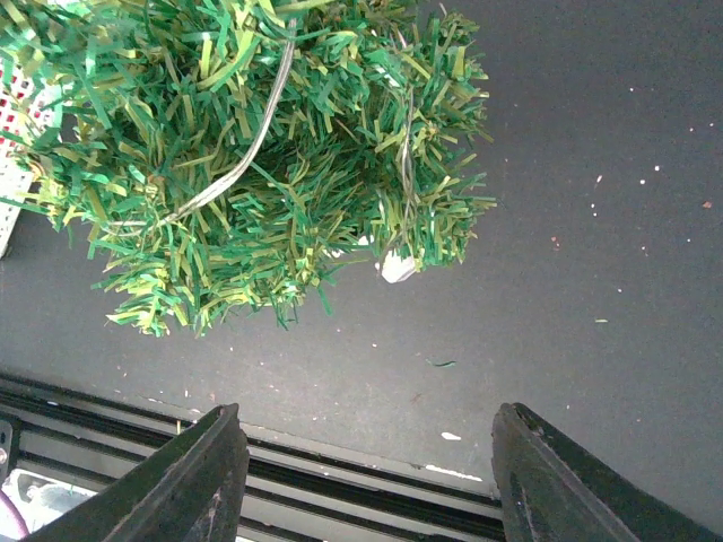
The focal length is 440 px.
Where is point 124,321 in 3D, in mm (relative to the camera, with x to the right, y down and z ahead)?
(-83, 18, 158)

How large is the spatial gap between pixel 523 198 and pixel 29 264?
18.77 inches

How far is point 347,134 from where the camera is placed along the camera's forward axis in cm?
16.2

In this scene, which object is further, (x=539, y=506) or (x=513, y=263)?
(x=513, y=263)

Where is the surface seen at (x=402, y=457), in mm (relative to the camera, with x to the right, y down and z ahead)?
(38, 155, 368)

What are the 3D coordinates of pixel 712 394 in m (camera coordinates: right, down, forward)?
(0.261, 0.090, 0.322)

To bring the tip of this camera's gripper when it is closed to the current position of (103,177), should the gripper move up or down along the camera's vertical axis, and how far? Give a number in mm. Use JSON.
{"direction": "up", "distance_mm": 56}

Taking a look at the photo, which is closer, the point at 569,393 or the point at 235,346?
the point at 569,393

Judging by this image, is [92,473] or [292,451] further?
[92,473]

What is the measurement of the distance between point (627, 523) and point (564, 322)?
0.319 meters

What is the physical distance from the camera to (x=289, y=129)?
5.92 inches

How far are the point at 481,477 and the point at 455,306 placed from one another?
14.0 cm

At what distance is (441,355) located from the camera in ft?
1.185

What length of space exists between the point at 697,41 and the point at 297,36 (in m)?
0.354

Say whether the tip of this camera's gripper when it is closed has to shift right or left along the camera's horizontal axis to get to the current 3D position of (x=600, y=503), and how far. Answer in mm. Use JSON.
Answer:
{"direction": "right", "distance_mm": 28}

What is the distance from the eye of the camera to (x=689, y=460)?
0.325 metres

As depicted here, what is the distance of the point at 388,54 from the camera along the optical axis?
130 millimetres

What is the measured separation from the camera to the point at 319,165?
0.159 m

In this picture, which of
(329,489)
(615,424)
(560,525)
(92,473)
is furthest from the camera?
(92,473)

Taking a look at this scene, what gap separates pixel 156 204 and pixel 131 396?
0.372 m

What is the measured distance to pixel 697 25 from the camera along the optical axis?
12.72 inches

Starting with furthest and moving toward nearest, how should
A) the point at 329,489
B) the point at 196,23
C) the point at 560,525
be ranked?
1. the point at 329,489
2. the point at 196,23
3. the point at 560,525

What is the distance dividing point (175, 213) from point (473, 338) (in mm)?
279

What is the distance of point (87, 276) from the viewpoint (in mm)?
430

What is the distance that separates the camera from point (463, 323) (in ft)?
1.173

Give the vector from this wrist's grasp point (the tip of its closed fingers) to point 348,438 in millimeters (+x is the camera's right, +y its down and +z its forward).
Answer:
(-10, 109, 282)

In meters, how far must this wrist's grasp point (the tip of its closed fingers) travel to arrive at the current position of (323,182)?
0.089
